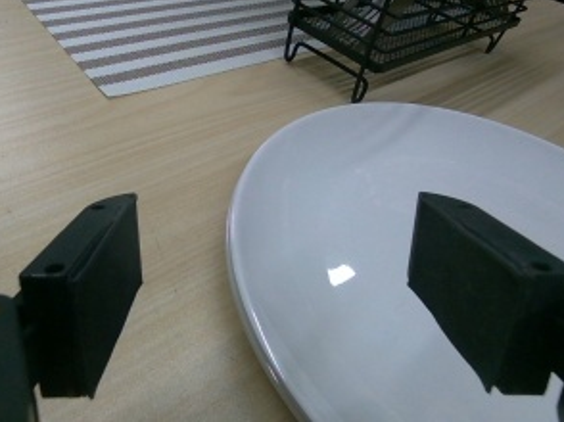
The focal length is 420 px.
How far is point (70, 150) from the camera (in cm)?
20.3
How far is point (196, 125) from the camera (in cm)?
23.1
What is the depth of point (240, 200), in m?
0.157
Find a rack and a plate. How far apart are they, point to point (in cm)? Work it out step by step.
Rack: pixel (390, 12), depth ≈ 22.7 cm
Plate: pixel (363, 361), depth ≈ 14.0 cm
Gap across the image ≈ 16.1 cm
Depth gap = 22.7 − 14.0 = 8.7 cm
Straight-line distance = √(gap across the image² + depth gap²) = √(16.1² + 8.7²) = 18.3 cm
